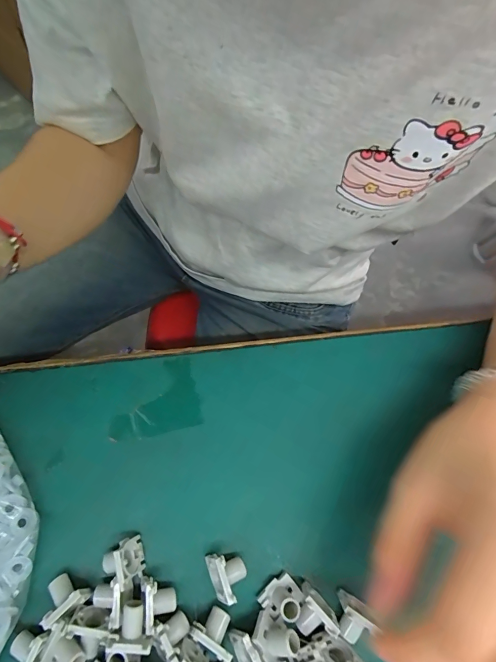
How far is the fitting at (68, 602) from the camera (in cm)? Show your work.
Opposite edges: (40, 624), (88, 588)
True size ≈ 3.1 cm
Size in pixels = sqrt((88 - 40)^2 + (624 - 588)^2) = 60 px
Focal length ≈ 340 px
Depth = focal length * true size / size in pixels = 340 * 3.1 / 60 = 17.6 cm
